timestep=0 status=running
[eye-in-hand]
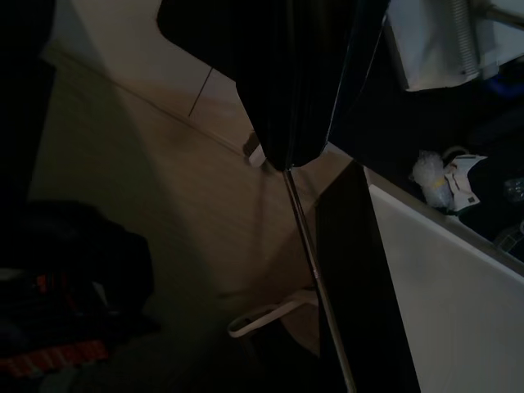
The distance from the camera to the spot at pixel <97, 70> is 785 mm.
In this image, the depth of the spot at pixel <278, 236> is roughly 1005 mm.
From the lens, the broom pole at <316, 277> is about 502 mm away.
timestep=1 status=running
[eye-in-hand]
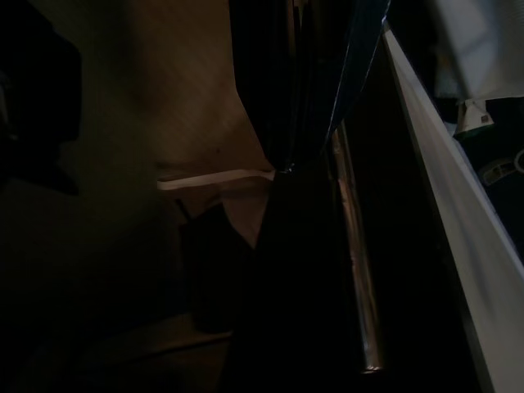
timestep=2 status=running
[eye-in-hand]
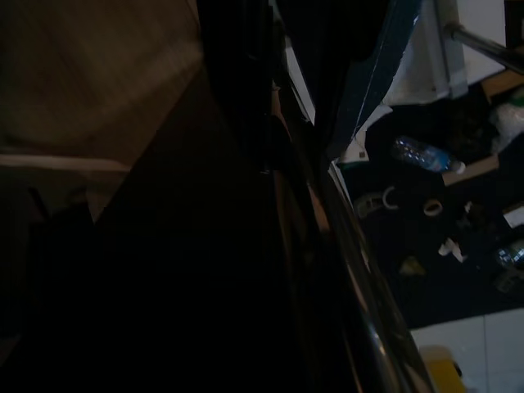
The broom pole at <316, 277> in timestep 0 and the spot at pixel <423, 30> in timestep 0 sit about 491 mm from each other.
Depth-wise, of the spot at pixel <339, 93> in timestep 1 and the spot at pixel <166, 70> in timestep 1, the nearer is the spot at pixel <339, 93> in timestep 1.
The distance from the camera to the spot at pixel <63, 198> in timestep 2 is 880 mm.
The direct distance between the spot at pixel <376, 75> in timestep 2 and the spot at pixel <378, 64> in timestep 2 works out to 3 mm.
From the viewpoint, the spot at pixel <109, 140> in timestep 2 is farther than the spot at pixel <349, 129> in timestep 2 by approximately 734 mm.
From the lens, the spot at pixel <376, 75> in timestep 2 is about 71 mm away.
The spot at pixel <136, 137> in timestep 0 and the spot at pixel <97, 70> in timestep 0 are 179 mm apart.
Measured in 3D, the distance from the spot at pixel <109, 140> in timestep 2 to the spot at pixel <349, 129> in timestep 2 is 850 mm.
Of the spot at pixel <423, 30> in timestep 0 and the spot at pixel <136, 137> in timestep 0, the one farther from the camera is the spot at pixel <136, 137> in timestep 0.
